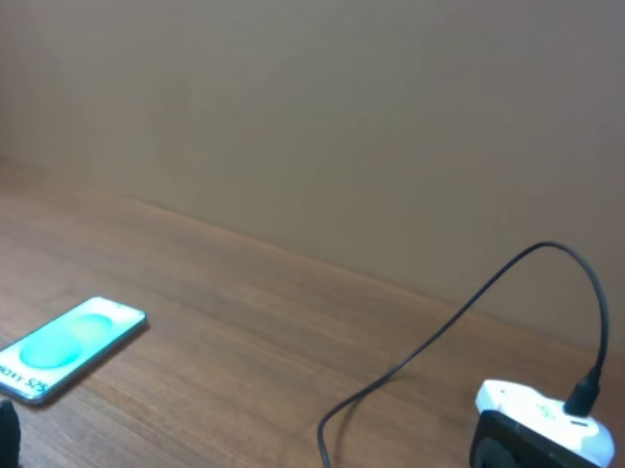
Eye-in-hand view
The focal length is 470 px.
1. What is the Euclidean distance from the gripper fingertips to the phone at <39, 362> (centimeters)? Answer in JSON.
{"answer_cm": 32.9}
